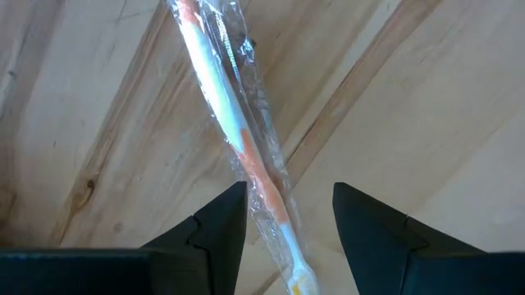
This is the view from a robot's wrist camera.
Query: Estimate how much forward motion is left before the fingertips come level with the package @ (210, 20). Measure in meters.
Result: 0.028
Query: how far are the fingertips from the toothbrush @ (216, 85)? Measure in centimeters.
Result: 5.8
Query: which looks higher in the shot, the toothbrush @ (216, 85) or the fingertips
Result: the toothbrush @ (216, 85)
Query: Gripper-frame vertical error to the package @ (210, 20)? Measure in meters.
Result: 0.069 up
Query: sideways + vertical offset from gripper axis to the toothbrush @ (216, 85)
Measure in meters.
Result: 0.031 left, 0.042 up
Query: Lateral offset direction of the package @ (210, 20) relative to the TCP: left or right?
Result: left
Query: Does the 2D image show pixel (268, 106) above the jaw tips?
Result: yes
